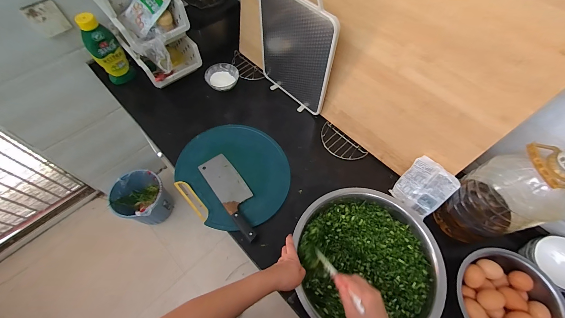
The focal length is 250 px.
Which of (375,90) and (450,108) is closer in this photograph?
(450,108)

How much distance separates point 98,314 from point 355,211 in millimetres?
1407

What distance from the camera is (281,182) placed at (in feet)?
2.484

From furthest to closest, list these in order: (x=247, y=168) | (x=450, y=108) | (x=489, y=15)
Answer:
(x=247, y=168) → (x=450, y=108) → (x=489, y=15)

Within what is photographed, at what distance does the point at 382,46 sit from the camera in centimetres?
63.3

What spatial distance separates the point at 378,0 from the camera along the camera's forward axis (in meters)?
0.586

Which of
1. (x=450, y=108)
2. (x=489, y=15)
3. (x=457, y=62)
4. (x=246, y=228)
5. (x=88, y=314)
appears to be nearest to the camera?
(x=489, y=15)

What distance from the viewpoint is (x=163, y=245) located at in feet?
4.717

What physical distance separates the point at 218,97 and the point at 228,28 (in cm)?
27.7

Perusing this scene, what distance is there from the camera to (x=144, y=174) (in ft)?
4.568

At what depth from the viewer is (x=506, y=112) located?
0.512 meters

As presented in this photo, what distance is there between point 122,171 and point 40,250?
1.875ft

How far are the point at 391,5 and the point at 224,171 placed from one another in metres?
0.611

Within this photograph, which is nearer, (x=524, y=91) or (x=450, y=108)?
(x=524, y=91)

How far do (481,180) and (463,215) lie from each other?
4.57 inches

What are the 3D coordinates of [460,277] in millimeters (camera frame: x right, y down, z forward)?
(407, 271, 575)

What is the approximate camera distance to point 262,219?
714mm

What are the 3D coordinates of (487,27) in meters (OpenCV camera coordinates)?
(0.384, -0.247, 0.471)

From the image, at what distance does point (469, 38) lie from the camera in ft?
1.643

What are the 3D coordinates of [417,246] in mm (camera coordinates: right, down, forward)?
(332, 216, 619)

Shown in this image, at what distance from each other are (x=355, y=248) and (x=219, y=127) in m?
0.555

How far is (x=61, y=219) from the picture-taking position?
4.621ft
